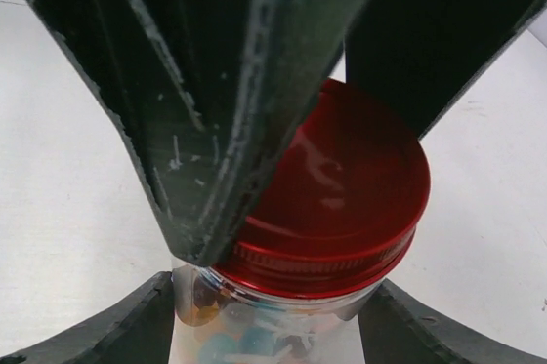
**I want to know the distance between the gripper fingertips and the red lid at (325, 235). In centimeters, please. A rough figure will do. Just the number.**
7

